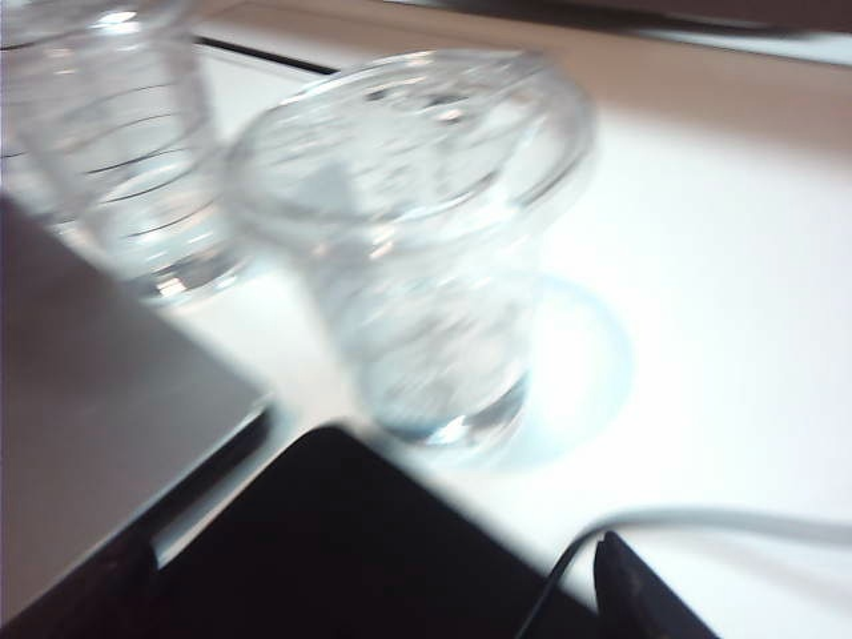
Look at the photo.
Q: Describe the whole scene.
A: The photo is a blurry close-up of clear, see-through cups on a bright white surface, with one near the middle and more at the upper left. Dark and grey flat shapes fill the lower left, and a thin cable runs across the lower right. Light passing through the middle cup casts a faint bluish ring beside it.
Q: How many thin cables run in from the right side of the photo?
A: Just one.
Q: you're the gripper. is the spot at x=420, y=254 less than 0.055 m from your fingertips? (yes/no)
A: No.
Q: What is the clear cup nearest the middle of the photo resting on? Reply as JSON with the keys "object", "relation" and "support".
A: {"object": "clear cup", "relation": "on", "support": "white surface"}
